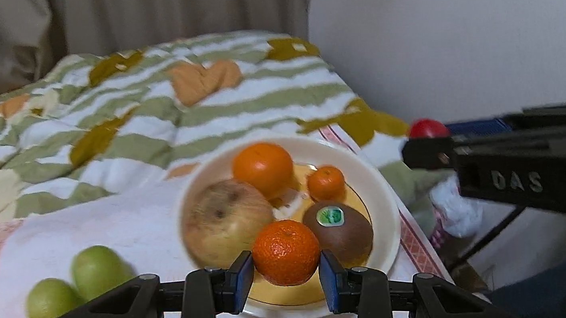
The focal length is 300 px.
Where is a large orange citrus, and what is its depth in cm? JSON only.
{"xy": [286, 251], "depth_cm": 13.6}
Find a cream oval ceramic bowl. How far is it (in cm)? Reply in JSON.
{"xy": [363, 179], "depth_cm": 30.1}
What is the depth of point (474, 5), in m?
0.483
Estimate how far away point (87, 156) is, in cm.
59.1
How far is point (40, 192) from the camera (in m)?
0.514
